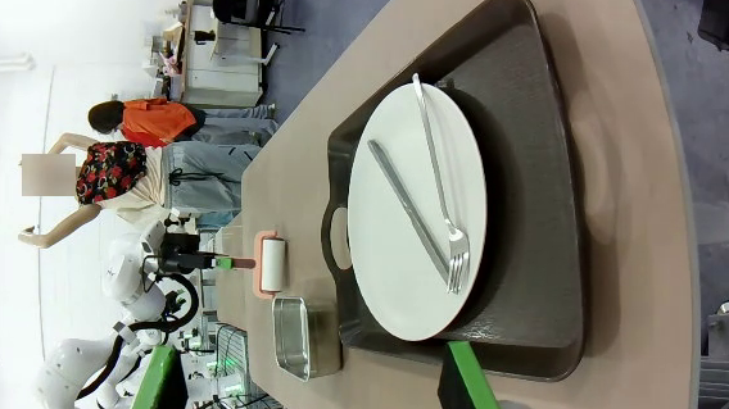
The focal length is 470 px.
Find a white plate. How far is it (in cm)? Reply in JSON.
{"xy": [404, 239], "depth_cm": 48.5}
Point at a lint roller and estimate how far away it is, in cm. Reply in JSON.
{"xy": [271, 267], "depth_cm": 89.8}
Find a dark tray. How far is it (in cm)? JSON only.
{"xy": [533, 109], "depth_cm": 32.2}
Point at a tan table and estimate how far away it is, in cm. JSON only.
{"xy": [642, 366], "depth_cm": 23.5}
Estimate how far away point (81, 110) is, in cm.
441.5
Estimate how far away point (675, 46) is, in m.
0.826
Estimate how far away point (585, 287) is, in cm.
26.6
